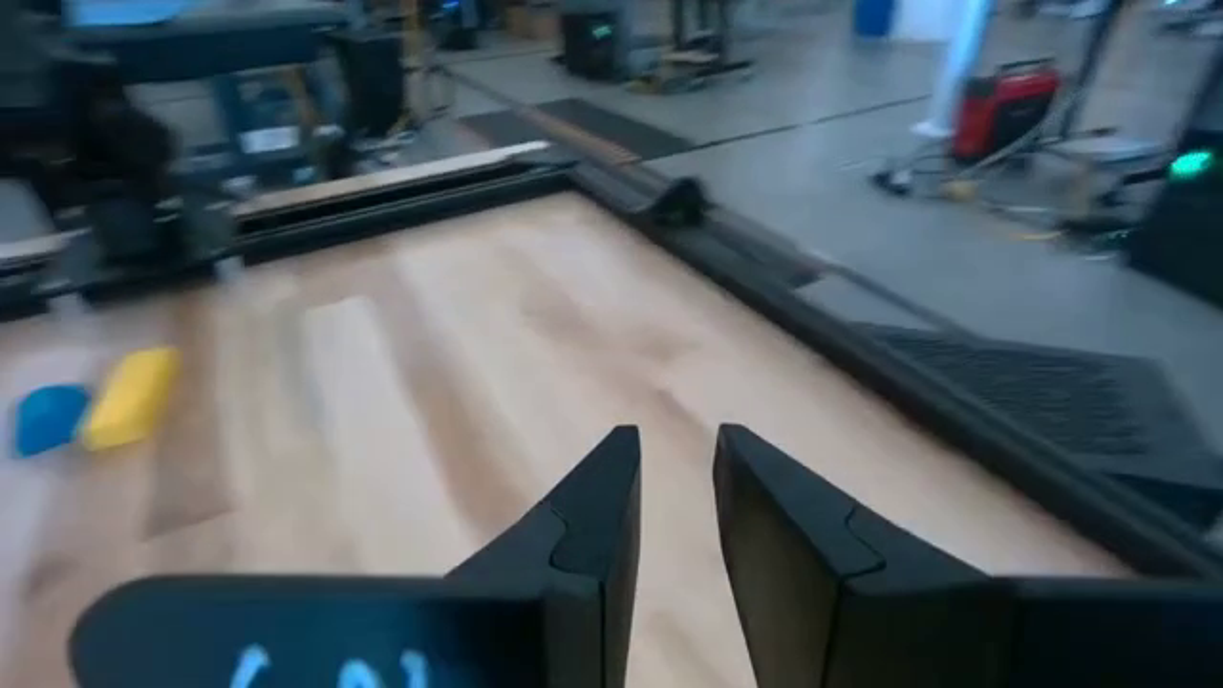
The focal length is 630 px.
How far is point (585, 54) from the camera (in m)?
4.89
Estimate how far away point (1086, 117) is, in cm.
319.8
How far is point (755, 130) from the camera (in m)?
3.81
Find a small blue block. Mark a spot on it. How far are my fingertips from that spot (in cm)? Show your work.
Where the fingertips would meet: pixel (680, 456), depth ≈ 10.9 cm
Small blue block: pixel (52, 408), depth ≈ 33.9 cm
Forward = object depth - fingertip depth = 33.9 - 10.9 = 23.0 cm
Right of the fingertips ≈ -32.2 cm
Down from the fingertips ≈ 1.3 cm
Straight-line distance = √(forward² + right² + down²) = √(23.0² + (-32.2)² + 1.3²) = 39.6 cm
